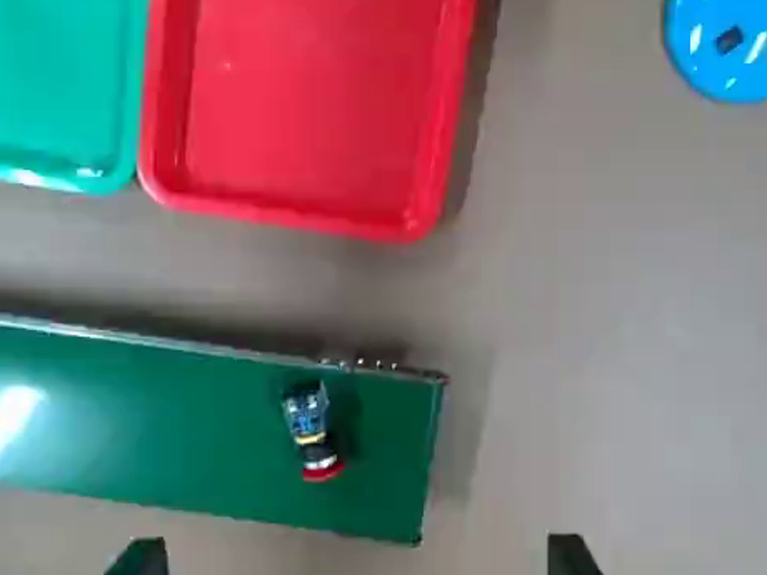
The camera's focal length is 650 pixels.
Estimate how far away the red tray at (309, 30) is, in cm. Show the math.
True size ≈ 26.1 cm
Edge pixels: (149, 51), (463, 77)
Size in pixels = sqrt((463 - 149)^2 + (77 - 51)^2) = 315 px
Distance from the camera = focal length * true size / size in pixels = 650 * 26.1 / 315 = 53.9 cm
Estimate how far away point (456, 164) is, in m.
0.578
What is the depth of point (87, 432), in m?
0.559
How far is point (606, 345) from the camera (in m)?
0.611
